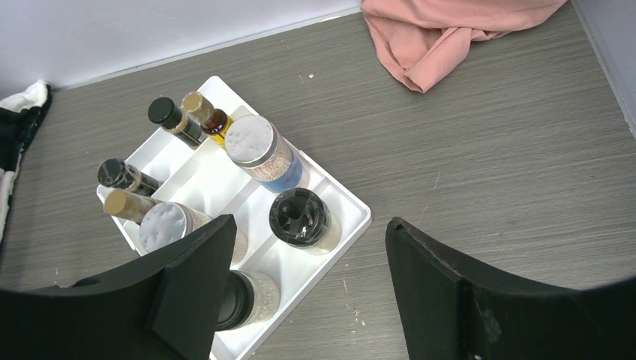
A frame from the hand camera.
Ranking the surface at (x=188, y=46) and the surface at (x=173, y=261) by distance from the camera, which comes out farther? the surface at (x=188, y=46)
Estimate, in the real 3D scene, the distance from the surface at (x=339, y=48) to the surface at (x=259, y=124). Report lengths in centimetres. 26.8 cm
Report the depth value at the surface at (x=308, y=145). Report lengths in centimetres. 49.5 cm
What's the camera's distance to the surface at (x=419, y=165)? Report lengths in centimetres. 44.6 cm
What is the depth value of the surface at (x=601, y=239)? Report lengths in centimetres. 37.1 cm
